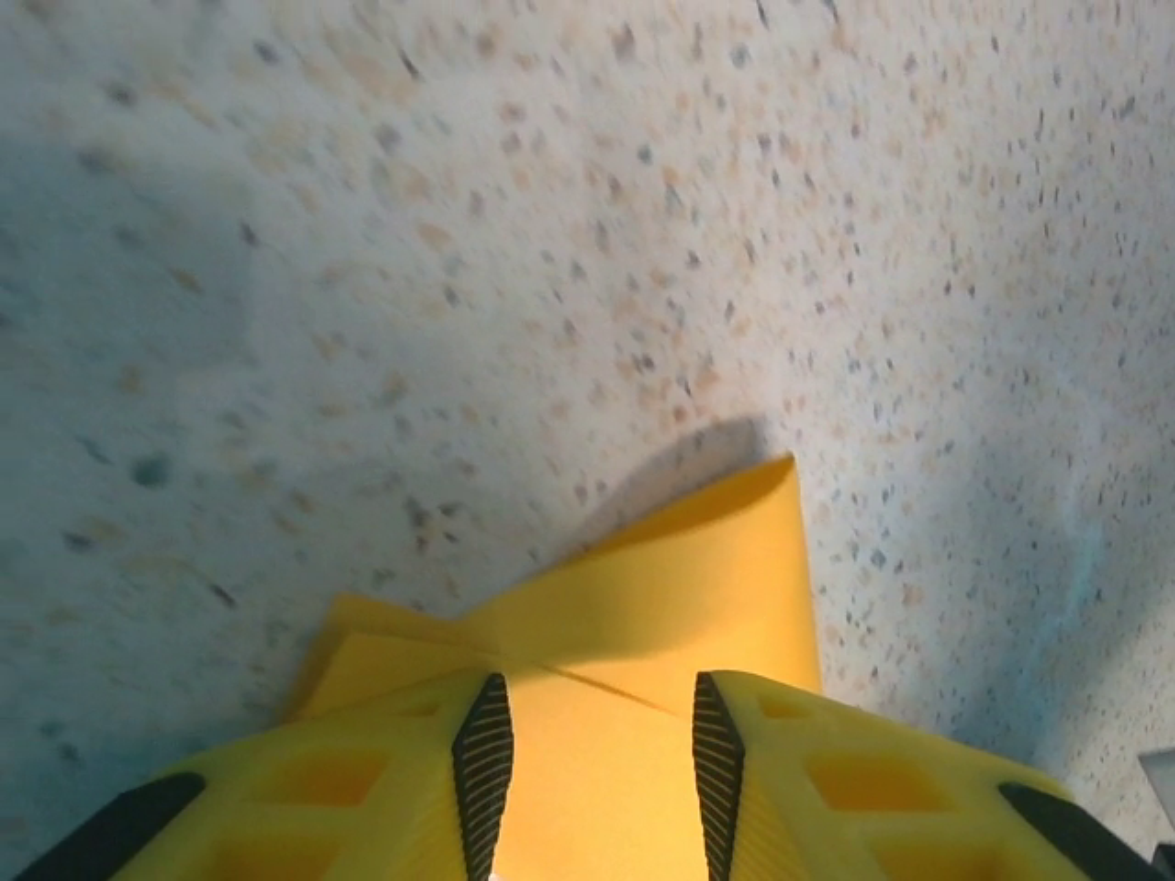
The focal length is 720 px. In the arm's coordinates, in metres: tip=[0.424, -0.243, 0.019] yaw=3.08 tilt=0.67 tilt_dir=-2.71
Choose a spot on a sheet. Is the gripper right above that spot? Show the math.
Sheet: pixel (643, 604)
Spot straight below the gripper: (564, 676)
Gap right in the image ~ 0.013 m
Gap up in the image ~ 0.008 m
Image right, in the arm's axes = (cos(yaw), sin(yaw)) = (cos(3.08), sin(3.08)) = (-0.998, 0.062)
Image up, in the arm's axes = (-sin(yaw), cos(yaw)) = (-0.062, -0.998)
Move = gap right * image right + gap up * image up = 0.013 * (-0.998, 0.062) + 0.008 * (-0.062, -0.998) = (-0.013, -0.007) m
Goal = tip + move = (0.424, -0.243) + (-0.013, -0.007) = (0.411, -0.250) m
Length of the move = sqrt((-0.013)**2 + (-0.007)**2) = 0.015 m
Lined up (within 0.02 m)? 0.015 < 0.02, so yes
